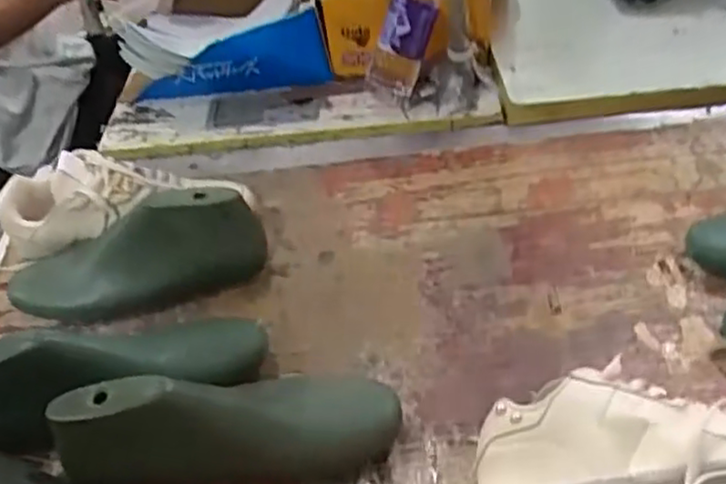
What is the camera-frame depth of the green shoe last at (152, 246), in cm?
67.5
